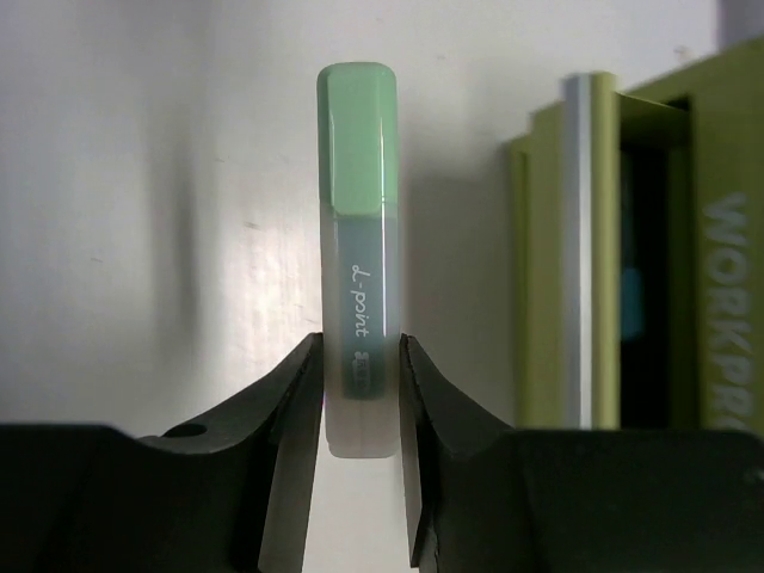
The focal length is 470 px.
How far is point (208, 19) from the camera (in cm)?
27.5
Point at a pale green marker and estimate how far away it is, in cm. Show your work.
Pixel: (356, 92)
Edges: (356, 63), (364, 456)
Apparent span = sqrt((364 - 356)**2 + (456 - 63)**2) = 393 px
Physical span ~ 12.3 cm
Distance from the camera = focal length * physical span / apparent span = 470 * 12.3 / 393 = 14.7 cm
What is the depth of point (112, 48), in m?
0.253
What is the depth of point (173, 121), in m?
0.266
